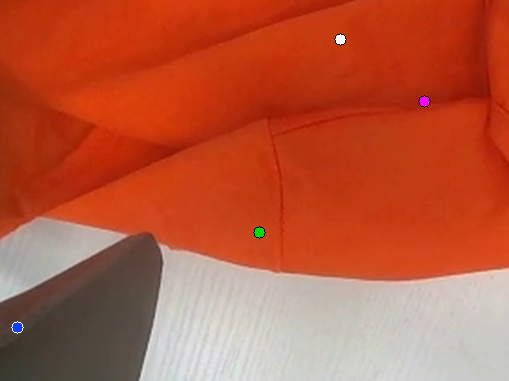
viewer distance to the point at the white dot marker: 33.6 cm
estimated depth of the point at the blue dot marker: 10.4 cm
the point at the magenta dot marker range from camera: 33.7 cm
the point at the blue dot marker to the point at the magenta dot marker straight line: 26.7 cm
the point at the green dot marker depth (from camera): 33.6 cm
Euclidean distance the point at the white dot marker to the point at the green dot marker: 9.9 cm
